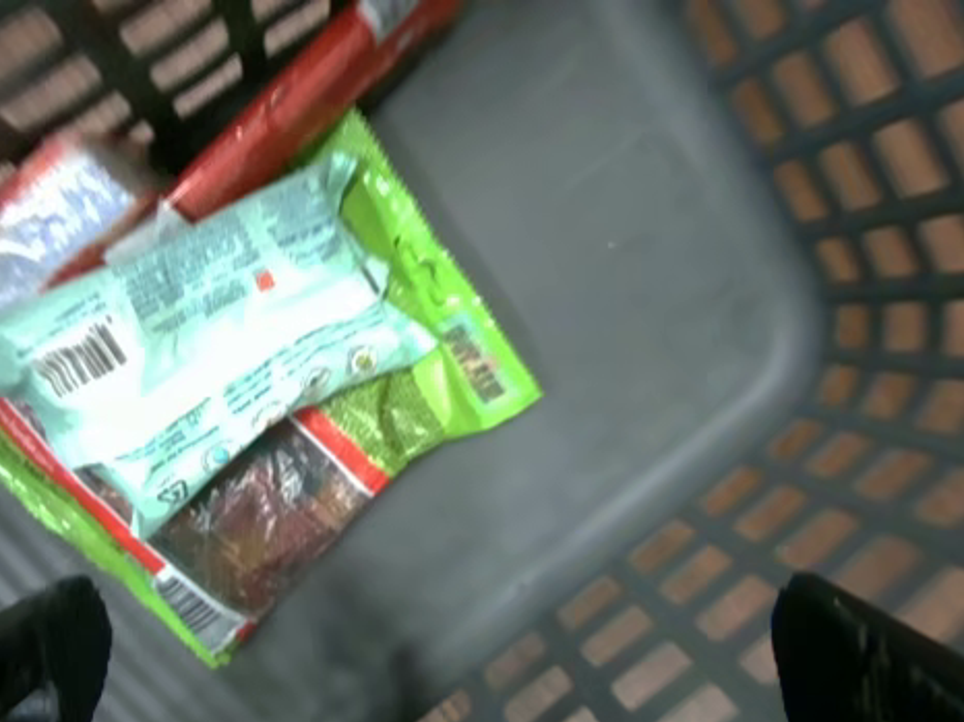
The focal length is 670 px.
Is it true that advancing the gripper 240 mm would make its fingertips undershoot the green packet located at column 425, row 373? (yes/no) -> No
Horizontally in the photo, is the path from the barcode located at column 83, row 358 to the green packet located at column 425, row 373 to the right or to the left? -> right
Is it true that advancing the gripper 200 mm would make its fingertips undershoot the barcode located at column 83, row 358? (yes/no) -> No
